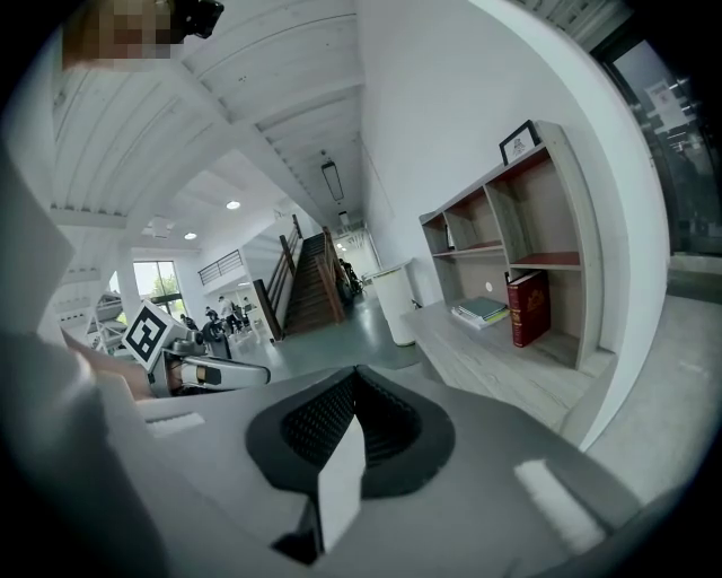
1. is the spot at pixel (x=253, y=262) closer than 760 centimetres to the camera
Yes.
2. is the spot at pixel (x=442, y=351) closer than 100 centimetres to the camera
Yes.
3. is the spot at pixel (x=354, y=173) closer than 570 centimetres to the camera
Yes.
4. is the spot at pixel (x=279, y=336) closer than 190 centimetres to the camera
No.
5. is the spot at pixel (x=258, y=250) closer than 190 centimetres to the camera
No.
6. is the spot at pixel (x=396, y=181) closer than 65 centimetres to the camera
No.
